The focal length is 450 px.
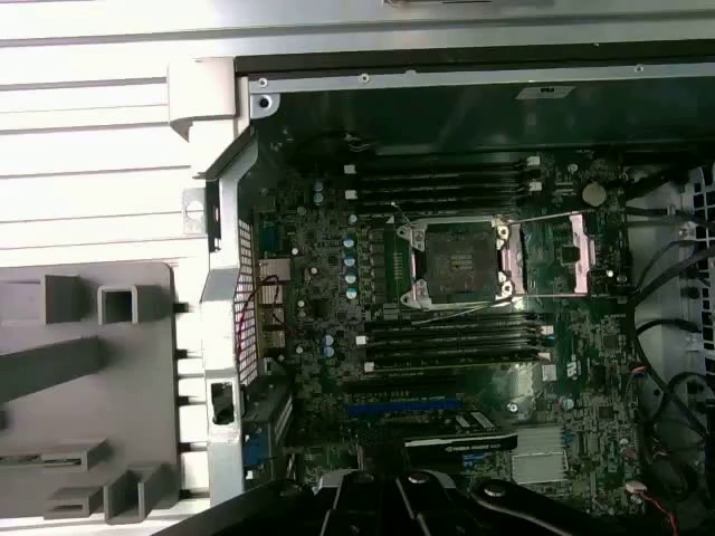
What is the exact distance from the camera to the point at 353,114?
26.2 centimetres

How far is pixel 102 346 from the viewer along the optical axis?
14.64 inches

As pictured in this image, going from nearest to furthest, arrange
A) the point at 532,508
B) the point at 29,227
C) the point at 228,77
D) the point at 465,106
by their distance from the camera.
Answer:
1. the point at 532,508
2. the point at 228,77
3. the point at 465,106
4. the point at 29,227

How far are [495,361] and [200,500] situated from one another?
27.4cm

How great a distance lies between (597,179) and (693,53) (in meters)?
0.155

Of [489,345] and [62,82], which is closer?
[489,345]

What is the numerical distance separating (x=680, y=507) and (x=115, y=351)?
477mm

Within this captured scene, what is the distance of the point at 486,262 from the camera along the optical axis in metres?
0.362

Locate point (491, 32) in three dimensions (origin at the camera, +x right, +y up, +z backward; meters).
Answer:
(0.122, 0.215, -0.394)

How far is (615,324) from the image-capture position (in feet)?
1.202

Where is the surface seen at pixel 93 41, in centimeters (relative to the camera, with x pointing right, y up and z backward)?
(-23.1, 20.4, -38.7)

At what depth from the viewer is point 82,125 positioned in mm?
383

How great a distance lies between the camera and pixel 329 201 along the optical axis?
0.362 m

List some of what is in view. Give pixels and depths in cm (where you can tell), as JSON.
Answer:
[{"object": "holder", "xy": [67, 391]}, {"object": "socket", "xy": [460, 260], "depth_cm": 36.2}]

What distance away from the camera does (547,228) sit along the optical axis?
0.367 metres

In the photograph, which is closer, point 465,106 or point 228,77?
point 228,77

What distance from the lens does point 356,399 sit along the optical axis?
35.8 cm

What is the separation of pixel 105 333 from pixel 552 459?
15.18 inches
